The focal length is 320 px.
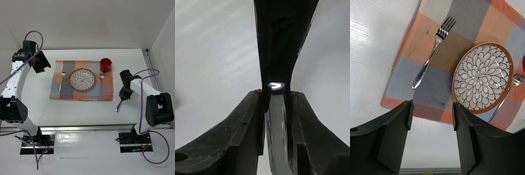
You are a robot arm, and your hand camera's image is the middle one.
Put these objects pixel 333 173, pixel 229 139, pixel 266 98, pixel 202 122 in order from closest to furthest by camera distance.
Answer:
1. pixel 333 173
2. pixel 229 139
3. pixel 266 98
4. pixel 202 122

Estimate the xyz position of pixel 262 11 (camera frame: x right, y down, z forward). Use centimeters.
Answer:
(0.0, -2.5, 10.3)

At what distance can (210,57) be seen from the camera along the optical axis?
17.6 cm

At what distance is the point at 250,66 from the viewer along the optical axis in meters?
0.179

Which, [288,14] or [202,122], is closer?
[288,14]

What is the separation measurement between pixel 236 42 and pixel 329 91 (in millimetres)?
62

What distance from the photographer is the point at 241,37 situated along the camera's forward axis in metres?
0.167

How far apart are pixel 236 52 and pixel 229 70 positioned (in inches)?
0.52

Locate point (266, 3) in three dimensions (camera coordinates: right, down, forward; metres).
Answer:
(0.001, -0.027, 0.099)

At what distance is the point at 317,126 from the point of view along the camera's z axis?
101 millimetres

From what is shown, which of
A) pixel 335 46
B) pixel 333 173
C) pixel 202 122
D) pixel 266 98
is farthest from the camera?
pixel 202 122

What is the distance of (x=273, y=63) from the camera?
0.122m

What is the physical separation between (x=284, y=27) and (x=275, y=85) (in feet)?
0.108

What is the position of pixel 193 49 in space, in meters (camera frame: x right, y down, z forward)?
(-0.037, -0.021, 0.173)

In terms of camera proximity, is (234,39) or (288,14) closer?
(288,14)

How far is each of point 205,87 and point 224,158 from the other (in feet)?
0.383

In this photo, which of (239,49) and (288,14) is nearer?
(288,14)

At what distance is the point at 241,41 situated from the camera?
16.8cm

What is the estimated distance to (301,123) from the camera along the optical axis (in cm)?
10.4

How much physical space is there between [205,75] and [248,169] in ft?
0.316

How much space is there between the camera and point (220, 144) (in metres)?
0.089

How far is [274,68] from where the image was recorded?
124 millimetres

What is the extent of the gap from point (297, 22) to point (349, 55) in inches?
2.92
